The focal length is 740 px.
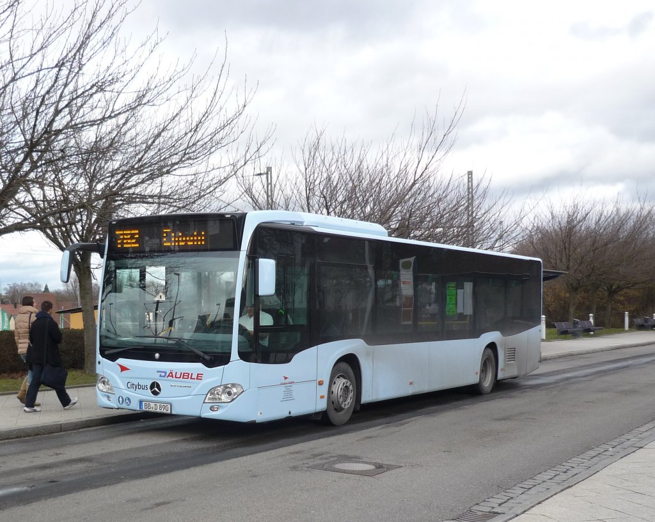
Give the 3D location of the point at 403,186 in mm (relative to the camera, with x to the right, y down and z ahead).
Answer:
(2148, -2103, 21094)

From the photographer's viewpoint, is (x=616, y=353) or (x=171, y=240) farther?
(x=616, y=353)

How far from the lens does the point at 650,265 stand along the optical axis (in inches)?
1649

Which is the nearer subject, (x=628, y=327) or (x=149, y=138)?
(x=149, y=138)

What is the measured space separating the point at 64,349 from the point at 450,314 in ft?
32.8

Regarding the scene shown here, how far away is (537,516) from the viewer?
5551 millimetres

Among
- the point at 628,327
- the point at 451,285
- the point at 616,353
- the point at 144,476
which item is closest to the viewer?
the point at 144,476

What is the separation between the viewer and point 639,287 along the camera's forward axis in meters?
50.2

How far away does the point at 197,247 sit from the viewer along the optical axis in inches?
370

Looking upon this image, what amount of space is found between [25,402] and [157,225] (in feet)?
11.9

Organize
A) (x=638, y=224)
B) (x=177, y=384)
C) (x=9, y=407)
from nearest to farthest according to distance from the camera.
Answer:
(x=177, y=384) → (x=9, y=407) → (x=638, y=224)

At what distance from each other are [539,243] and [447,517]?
111ft

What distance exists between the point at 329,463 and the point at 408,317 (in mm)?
4656

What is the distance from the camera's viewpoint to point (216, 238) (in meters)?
9.31

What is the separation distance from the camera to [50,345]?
10.9 meters

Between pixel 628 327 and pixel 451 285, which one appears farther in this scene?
pixel 628 327

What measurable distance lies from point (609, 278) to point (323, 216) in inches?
1272

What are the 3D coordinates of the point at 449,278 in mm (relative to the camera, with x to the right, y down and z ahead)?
(2219, 324, 13484)

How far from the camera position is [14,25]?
1109 centimetres

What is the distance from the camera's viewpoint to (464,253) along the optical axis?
552 inches

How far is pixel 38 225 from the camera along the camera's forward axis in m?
13.0

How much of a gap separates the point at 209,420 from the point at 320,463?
3.73 m

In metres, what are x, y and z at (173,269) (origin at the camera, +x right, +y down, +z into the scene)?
(-1.96, 0.11, 9.46)
